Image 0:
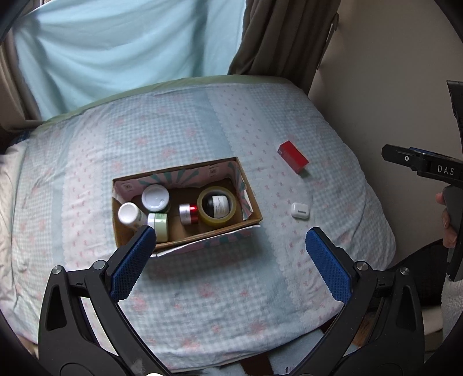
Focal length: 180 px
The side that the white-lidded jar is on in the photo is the left.
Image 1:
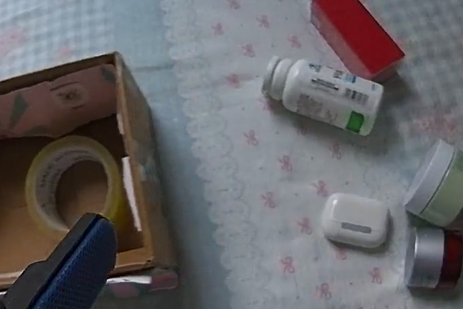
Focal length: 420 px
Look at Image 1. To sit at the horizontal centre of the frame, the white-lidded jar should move left.
